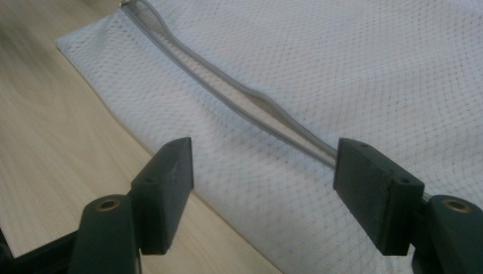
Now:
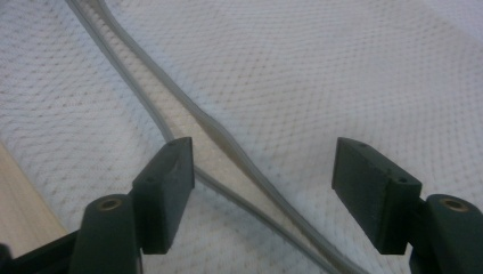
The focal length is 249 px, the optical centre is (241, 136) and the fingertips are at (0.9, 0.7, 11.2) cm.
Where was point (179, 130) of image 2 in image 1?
[234, 102]
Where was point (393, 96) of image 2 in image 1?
[397, 61]
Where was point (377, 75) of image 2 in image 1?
[381, 48]
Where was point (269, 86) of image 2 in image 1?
[295, 66]
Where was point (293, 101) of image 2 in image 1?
[315, 74]
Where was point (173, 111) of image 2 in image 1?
[227, 91]
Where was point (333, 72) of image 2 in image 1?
[344, 51]
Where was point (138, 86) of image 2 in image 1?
[200, 78]
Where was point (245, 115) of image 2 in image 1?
[280, 87]
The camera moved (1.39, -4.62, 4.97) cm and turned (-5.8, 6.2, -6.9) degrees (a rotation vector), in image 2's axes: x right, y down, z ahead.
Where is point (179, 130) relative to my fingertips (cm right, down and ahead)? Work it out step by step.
Same point in image 1: (234, 102)
Lens distortion: small
With the camera's turn undone = (234, 102) rotated by (5.8, -6.2, 6.9) degrees = (212, 73)
Shift in y = 73 − 130 = -57 px
Pixels from centre = 73 − 136 = -63 px
Depth = (focal length × move down − pixels from centre × move ahead) / shift = (249 × (-4.62) − (-63) × 4.97) / (-57) = (-1150.38 − (-313.11)) / (-57) = -837.27 / (-57) = 14.7 cm
Right of the camera = (x − centre x) × depth / focal length = (179 − 241) × 14.7 / 249 = -3.7 cm
Down from the camera = (y − centre y) × depth / focal length = (130 − 136) × 14.7 / 249 = -0.4 cm
Offset = (right, down, depth) − fingertips = (-3.7, -0.4, 14.7) − (0.9, 0.7, 11.2) = (-4.6, -1.1, 3.5) cm
Between the fingers? no
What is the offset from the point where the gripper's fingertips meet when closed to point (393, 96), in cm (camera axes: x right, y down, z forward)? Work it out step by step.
Same point in image 1: (397, 61)
Lens distortion: small
With the camera's turn undone = (397, 61) rotated by (5.8, -6.2, 6.9) degrees = (375, 56)
Shift in y = 56 − 96 = -40 px
Pixels from centre = 56 − 136 = -80 px
Depth = (focal length × move down − pixels from centre × move ahead) / shift = (249 × (-4.62) − (-80) × 4.97) / (-40) = (-1150.38 − (-397.6)) / (-40) = -752.78 / (-40) = 18.8 cm
Right of the camera = (x − centre x) × depth / focal length = (393 − 241) × 18.8 / 249 = 11.5 cm
Down from the camera = (y − centre y) × depth / focal length = (96 − 136) × 18.8 / 249 = -3.0 cm
Offset = (right, down, depth) − fingertips = (11.5, -3.0, 18.8) − (0.9, 0.7, 11.2) = (10.6, -3.7, 7.6) cm
Between the fingers? no
